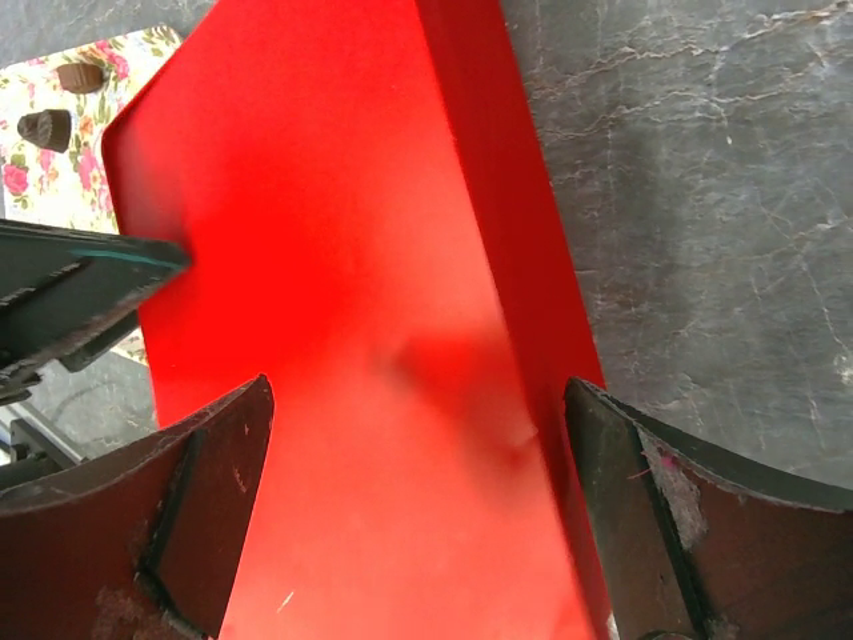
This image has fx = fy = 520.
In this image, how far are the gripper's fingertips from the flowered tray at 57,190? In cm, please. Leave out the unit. 44.1
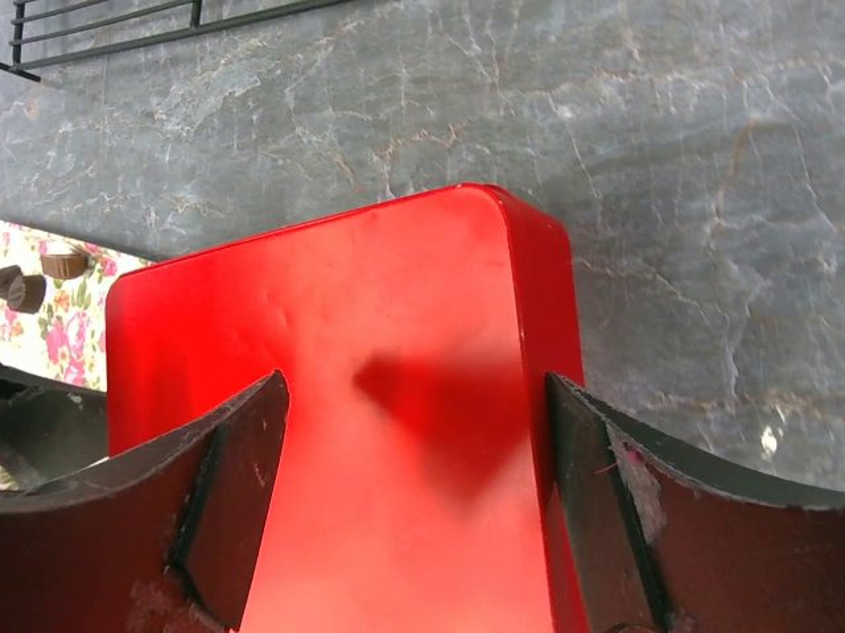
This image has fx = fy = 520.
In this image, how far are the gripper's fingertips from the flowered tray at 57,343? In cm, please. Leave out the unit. 36.0
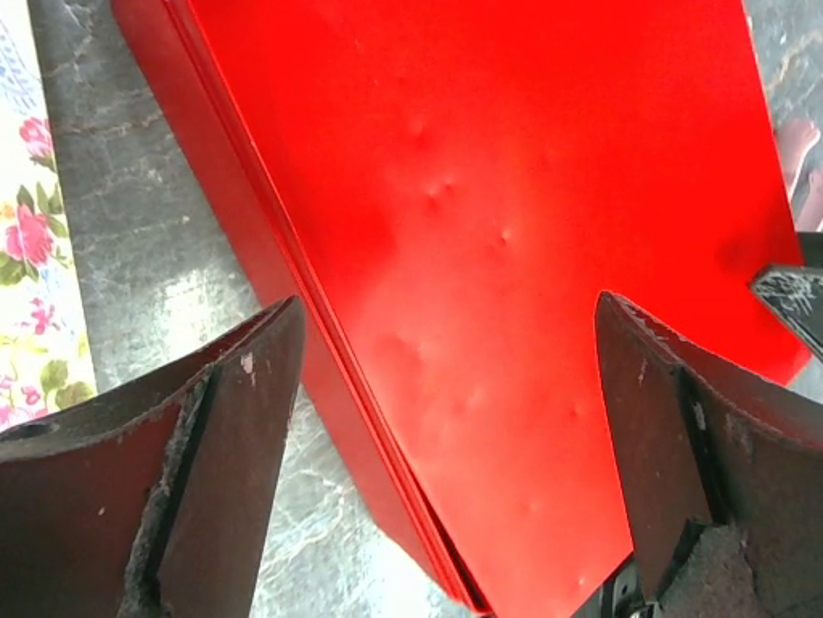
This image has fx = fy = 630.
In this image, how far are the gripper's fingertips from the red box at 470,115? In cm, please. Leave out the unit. 6.6
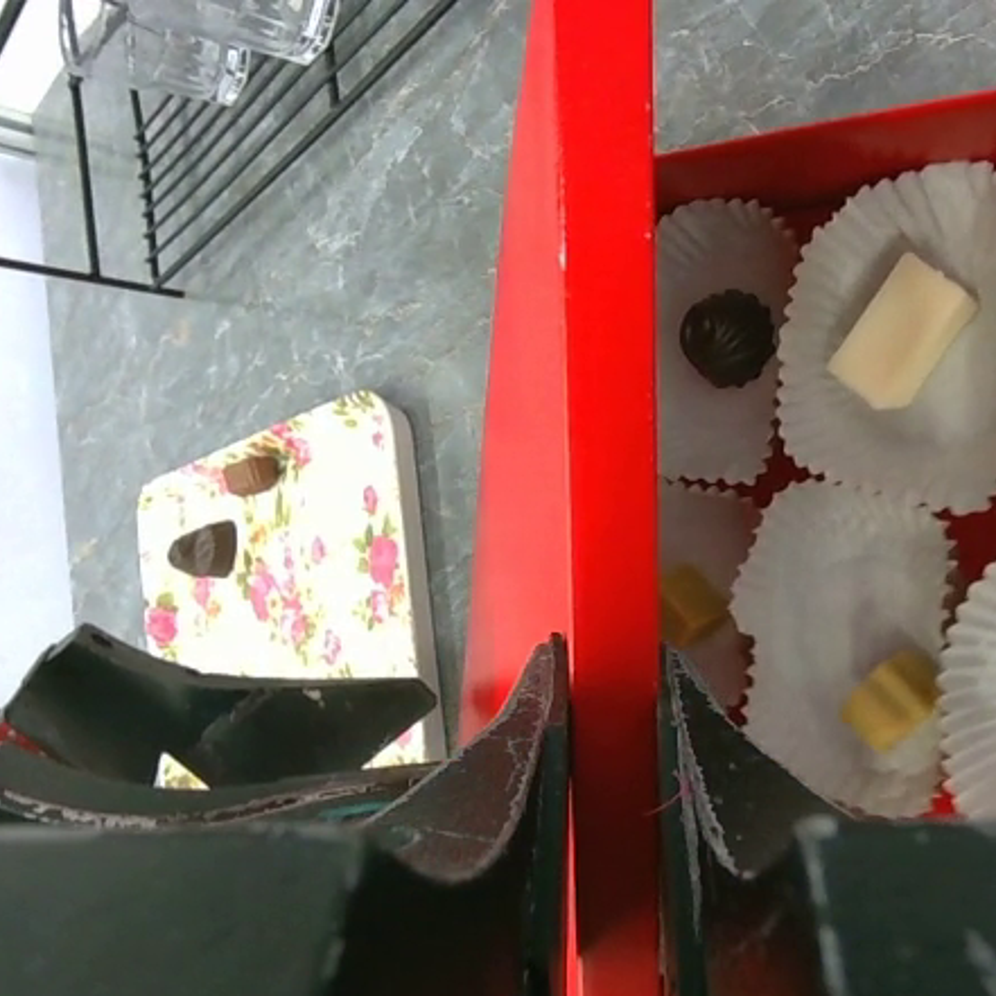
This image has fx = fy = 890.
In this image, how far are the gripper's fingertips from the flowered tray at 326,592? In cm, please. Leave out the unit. 33.4
